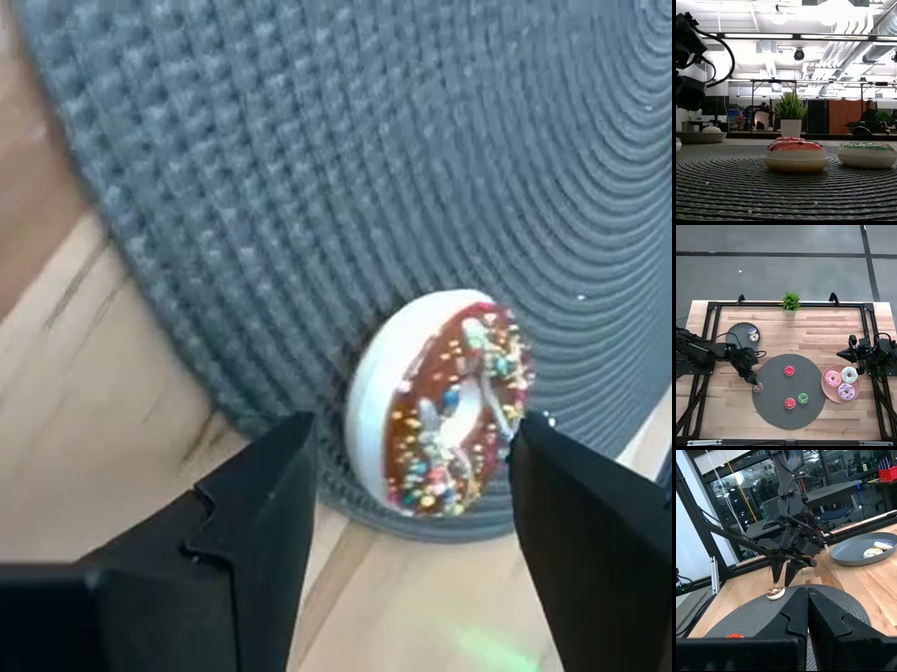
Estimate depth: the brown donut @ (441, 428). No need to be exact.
approximately 5 inches
